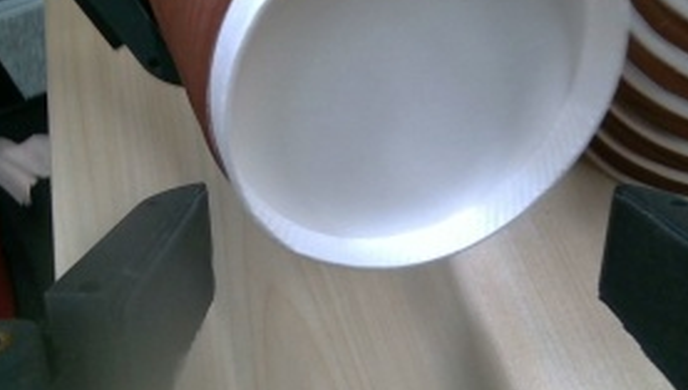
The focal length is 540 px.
Query: So how far away from us is the point at <637, 100> in this picture? No need to be exact. Reply in plain English.
Result: It's roughly 6 inches from the lens.
Query: What's the range from the camera to the point at <649, 152>? No need to be exact. Reply in plain English.
Result: About 6 inches from the camera.
Query: Compare the point at <187, 227> with the point at <93, 289>: which one is closer to the camera? Reply in plain English.
Result: It's the point at <93, 289>.
Query: Depth estimate for the point at <475, 180>, please. No need to be exact. Reply in plain English.
Result: About 3 inches.
Query: The point at <93, 289> to the point at <187, 227>, how far? No need to be exact. Reply in plain English.
Result: About 1 inch apart.
